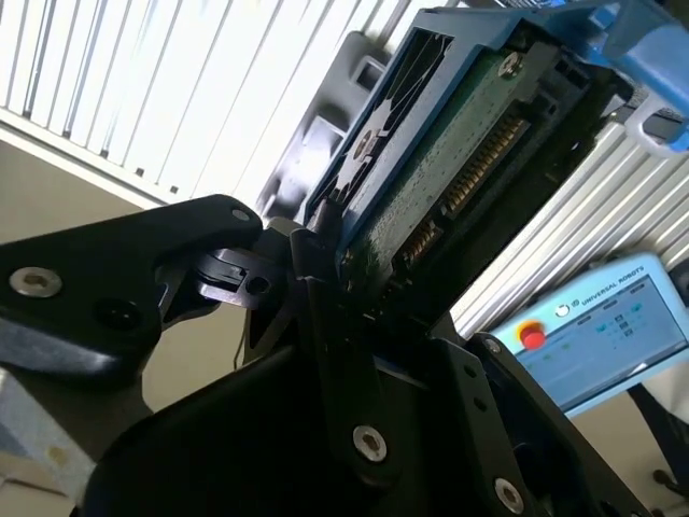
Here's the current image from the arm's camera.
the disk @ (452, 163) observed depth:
3.8 inches
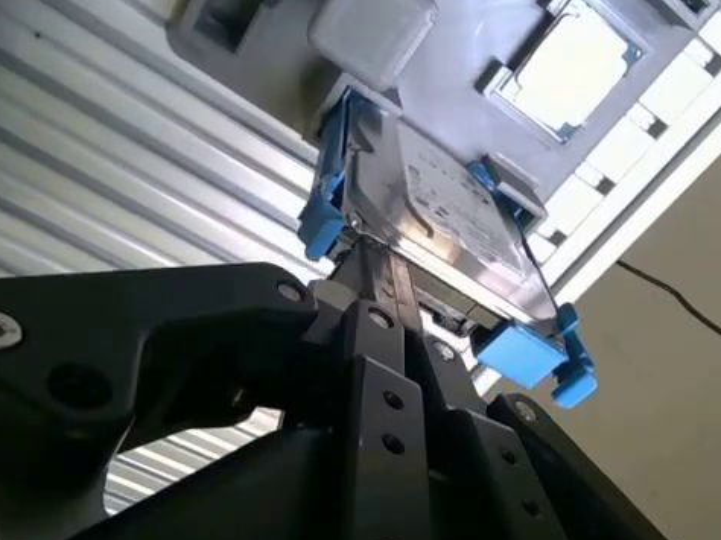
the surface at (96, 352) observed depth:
3.0 inches
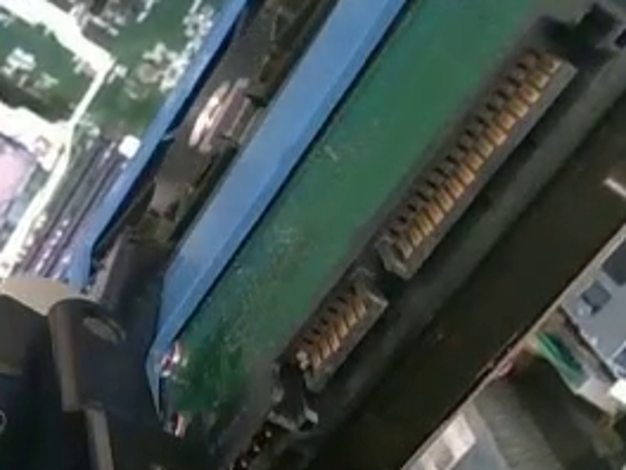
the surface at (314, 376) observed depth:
4.0 inches
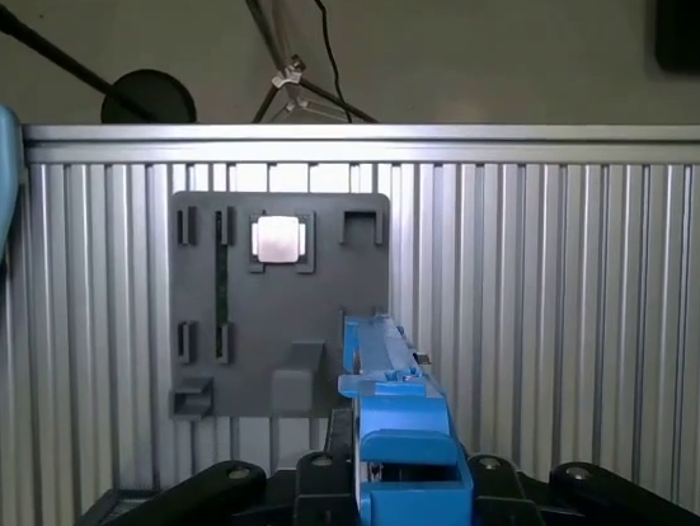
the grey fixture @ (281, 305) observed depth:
18.7 inches
